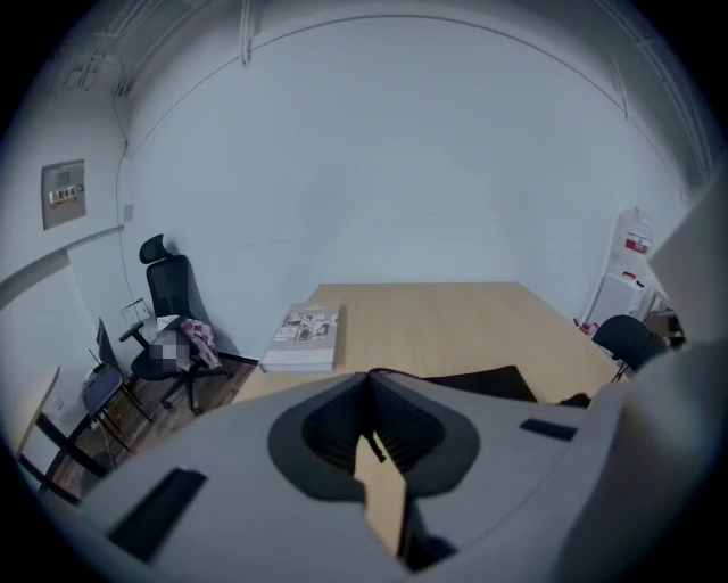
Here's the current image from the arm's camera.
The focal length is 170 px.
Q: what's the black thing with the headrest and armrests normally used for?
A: Sitting on, usually at a desk
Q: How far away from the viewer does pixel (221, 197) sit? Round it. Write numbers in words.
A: sixty-eight centimetres
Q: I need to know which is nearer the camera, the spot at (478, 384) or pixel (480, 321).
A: the spot at (478, 384)
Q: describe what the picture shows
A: A fisheye view over a grey and black gripper of a white-walled room with a light wood table, a printed box on the tabletop and several chairs around the sides.
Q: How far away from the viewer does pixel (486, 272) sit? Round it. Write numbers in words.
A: sixty-nine centimetres
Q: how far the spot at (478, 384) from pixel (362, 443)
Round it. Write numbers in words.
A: twenty-four centimetres
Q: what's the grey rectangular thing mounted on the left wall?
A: It's a metal panel box with a yellowish label on it, likely an electrical box.
